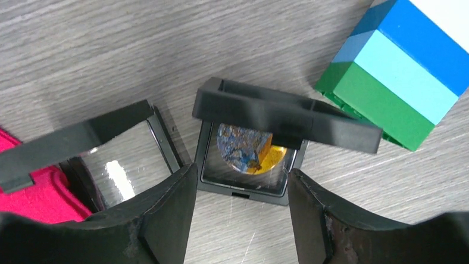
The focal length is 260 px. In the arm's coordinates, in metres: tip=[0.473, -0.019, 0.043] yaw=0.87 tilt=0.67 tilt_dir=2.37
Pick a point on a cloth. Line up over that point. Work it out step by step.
Cloth: at (45, 202)
Where the gripper would land: (239, 165)
Error right in the picture ≈ -0.114 m
Error up in the picture ≈ -0.017 m
Picture right, in the arm's axes = (cos(yaw), sin(yaw)) = (cos(0.87), sin(0.87)) = (0.645, 0.764)
Picture up, in the arm's axes = (-sin(yaw), cos(yaw)) = (-0.764, 0.645)
Move = error right · picture right + error up · picture up = -0.114 · (0.645, 0.764) + (-0.017) · (-0.764, 0.645) = (-0.061, -0.098) m
Target = tip + move = (0.473, -0.019) + (-0.061, -0.098) = (0.412, -0.117) m
Distance to move = √((-0.061)² + (-0.098)²) = 0.115 m
Lined up before moving (within 0.02 m)? 0.115 ≥ 0.02, so no
